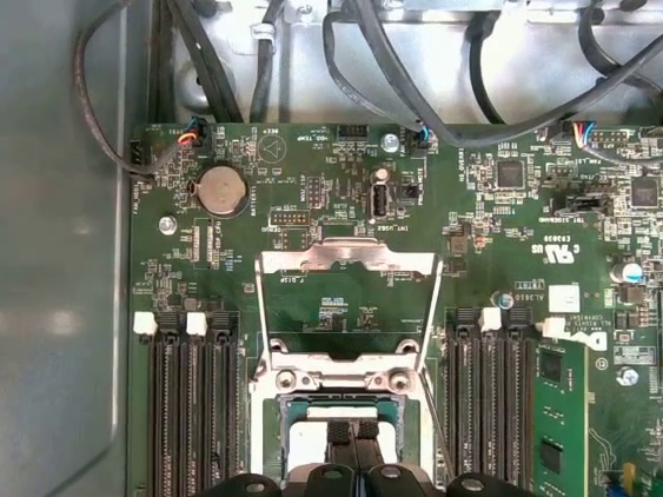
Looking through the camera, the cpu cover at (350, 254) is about 0.193 meters away.
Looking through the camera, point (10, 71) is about 0.128 meters away.
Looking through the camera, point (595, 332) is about 0.197 meters away.
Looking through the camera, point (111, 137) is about 0.186 meters away.
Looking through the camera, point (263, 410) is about 0.192 meters away.
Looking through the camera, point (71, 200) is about 0.158 meters away.
